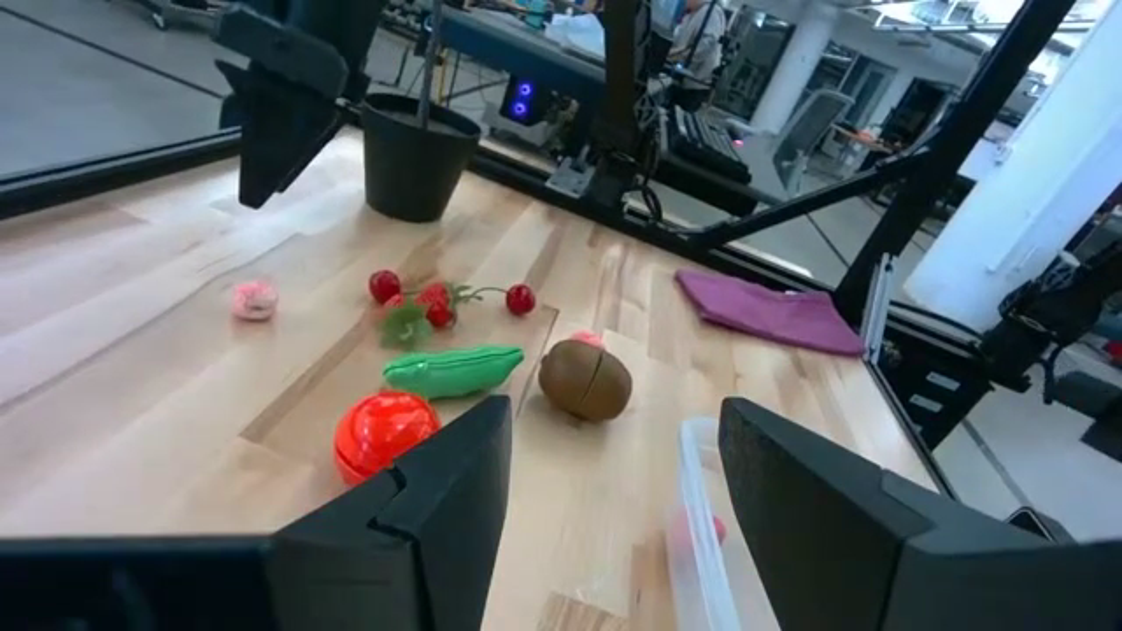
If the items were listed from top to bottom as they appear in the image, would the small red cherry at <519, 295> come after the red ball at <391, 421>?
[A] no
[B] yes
[A]

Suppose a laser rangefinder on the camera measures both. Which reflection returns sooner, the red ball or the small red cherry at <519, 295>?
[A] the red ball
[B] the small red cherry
[A]

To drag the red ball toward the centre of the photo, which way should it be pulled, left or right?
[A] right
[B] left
[A]

